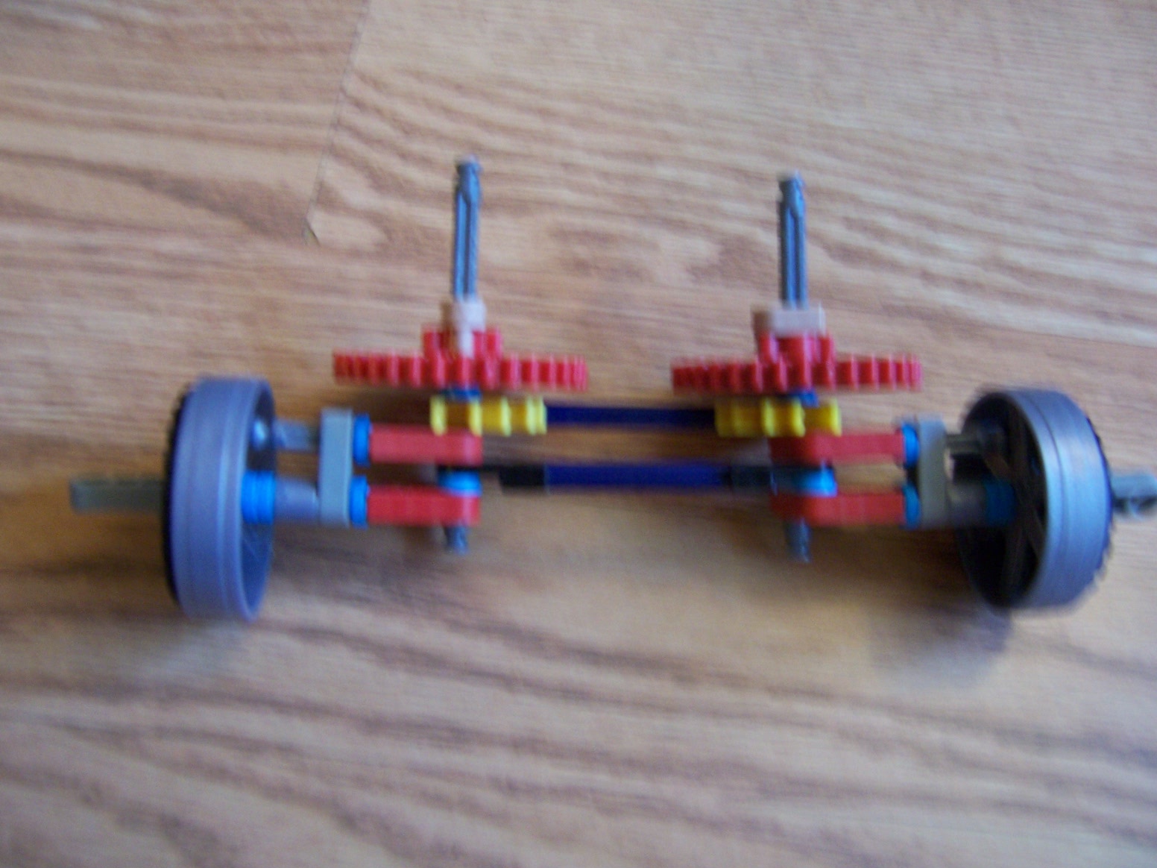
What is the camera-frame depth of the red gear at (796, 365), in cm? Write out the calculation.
Opposite edges: (672, 365), (920, 363)
Actual size across the view ≈ 5.6 cm
Size in pixels = √((920 - 672)² + (365 - 363)²) = 248 px
Focal length ≈ 1100 px
Depth = focal length × actual size / size in pixels = 1100 × 5.6 / 248 = 24.8 cm
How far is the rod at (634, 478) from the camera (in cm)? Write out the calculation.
Opposite edges: (497, 475), (772, 477)
Actual size across the view ≈ 5.9 cm
Size in pixels = √((772 - 497)² + (477 - 475)²) = 275 px
Depth = focal length × actual size / size in pixels = 1100 × 5.9 / 275 = 23.6 cm
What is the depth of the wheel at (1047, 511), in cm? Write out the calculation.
Opposite edges: (1033, 389), (1033, 608)
Actual size across the view ≈ 5.1 cm
Size in pixels = 608 - 389 = 219 px
Depth = focal length × actual size / size in pixels = 1100 × 5.1 / 219 = 25.6 cm
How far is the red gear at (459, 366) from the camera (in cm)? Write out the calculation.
Opposite edges: (333, 358), (582, 359)
Actual size across the view ≈ 5.5 cm
Size in pixels = √((582 - 333)² + (359 - 358)²) = 249 px
Depth = focal length × actual size / size in pixels = 1100 × 5.5 / 249 = 24.3 cm
